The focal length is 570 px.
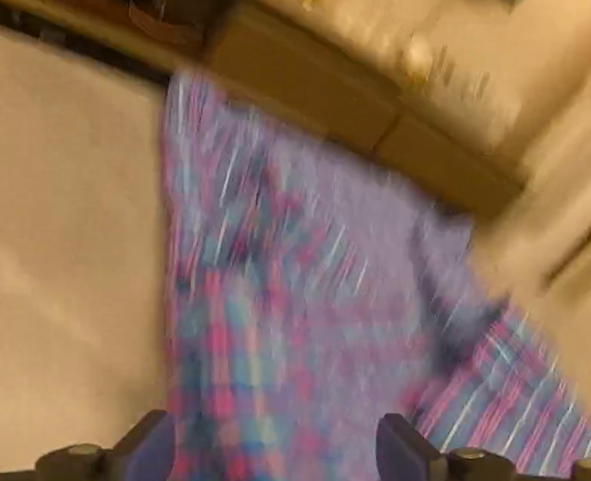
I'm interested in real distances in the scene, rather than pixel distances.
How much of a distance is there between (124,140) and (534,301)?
592 mm

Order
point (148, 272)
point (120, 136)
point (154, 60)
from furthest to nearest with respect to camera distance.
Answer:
point (154, 60), point (120, 136), point (148, 272)

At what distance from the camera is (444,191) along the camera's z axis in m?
1.980

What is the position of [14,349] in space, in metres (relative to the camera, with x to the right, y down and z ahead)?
(-0.126, 0.047, 0.231)

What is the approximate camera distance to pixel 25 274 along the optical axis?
0.876 feet

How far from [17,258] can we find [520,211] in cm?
214.3

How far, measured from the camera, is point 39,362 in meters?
0.234

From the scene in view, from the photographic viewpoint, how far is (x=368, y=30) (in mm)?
1831

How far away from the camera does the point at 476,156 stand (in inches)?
74.75

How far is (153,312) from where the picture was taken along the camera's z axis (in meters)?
0.302

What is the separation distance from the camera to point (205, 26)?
1668 mm

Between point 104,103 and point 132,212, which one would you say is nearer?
point 132,212

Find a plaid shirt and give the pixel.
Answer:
(294,312)

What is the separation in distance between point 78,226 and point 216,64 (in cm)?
137.8

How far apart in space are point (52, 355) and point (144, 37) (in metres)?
1.494

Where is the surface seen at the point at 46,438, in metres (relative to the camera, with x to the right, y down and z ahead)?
(-0.102, 0.079, 0.208)

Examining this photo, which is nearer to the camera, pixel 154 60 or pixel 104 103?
pixel 104 103

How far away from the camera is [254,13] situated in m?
1.535
